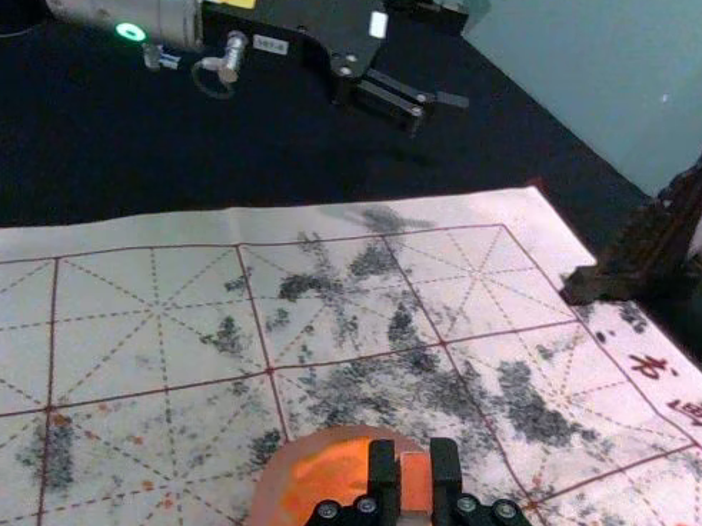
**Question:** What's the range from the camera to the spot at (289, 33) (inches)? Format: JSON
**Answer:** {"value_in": 11.8}

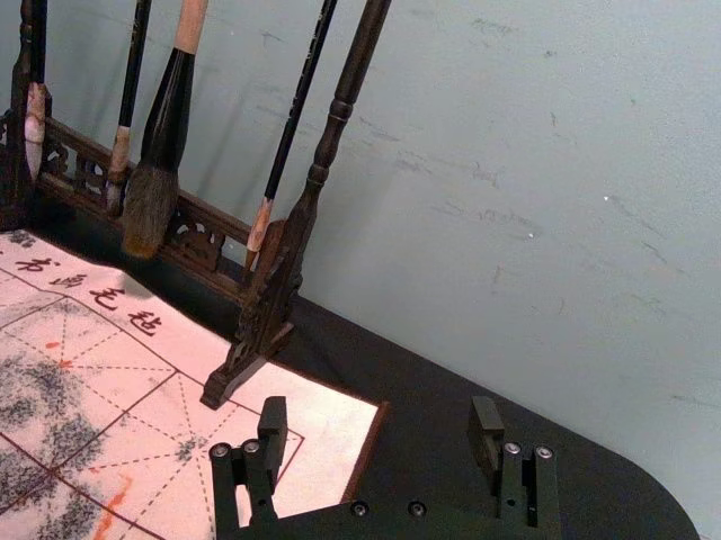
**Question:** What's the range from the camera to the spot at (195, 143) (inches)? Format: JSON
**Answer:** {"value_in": 17.1}

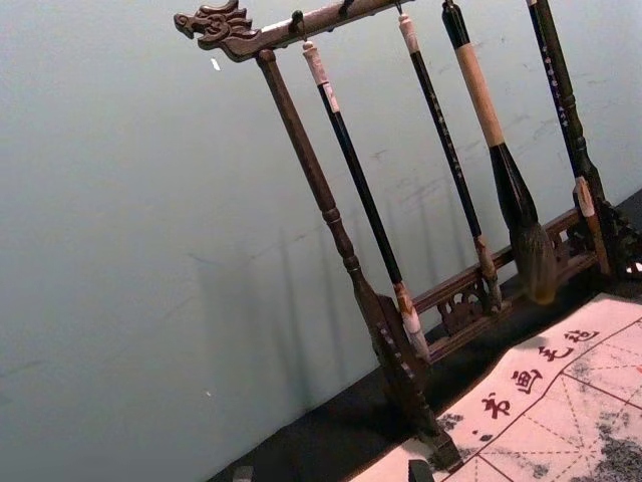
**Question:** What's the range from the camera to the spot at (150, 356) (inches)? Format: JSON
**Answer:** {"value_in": 13.9}

